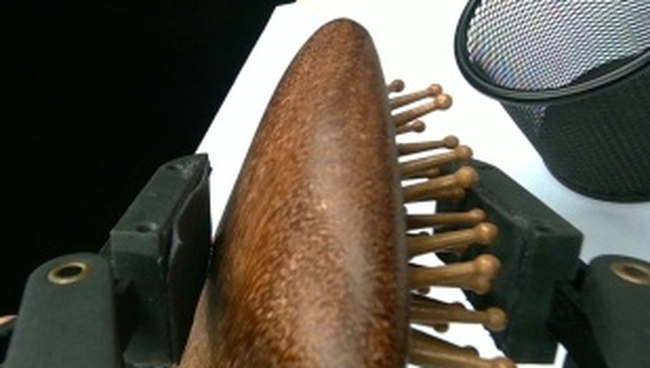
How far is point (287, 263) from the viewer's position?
0.202 feet

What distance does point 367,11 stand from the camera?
444mm

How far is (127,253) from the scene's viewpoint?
69 millimetres

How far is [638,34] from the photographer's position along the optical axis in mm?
222

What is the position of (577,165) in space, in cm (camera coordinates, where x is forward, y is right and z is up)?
(21.6, 11.3, 0.9)

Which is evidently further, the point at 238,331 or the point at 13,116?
the point at 13,116

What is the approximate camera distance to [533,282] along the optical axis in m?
0.075

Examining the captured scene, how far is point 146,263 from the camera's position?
0.227 ft

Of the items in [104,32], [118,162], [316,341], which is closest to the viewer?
[316,341]

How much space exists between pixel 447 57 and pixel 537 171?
0.404 feet

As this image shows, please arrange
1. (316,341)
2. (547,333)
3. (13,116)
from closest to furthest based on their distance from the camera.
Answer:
(316,341) < (547,333) < (13,116)

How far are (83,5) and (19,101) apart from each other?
0.912 ft

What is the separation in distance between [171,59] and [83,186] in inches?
16.41

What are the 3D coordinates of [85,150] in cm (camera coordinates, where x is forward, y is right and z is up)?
(112.2, -61.7, 8.6)

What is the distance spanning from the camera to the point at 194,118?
132.1cm

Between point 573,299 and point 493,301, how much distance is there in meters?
0.014

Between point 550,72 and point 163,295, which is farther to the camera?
point 550,72

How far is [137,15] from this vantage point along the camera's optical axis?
114.1 centimetres

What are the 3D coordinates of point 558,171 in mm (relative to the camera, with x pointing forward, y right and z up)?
(238, 116, 7)

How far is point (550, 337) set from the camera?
77 mm

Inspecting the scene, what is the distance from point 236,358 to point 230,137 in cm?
46.1

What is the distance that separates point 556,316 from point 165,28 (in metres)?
1.302

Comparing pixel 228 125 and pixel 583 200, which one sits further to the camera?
pixel 228 125
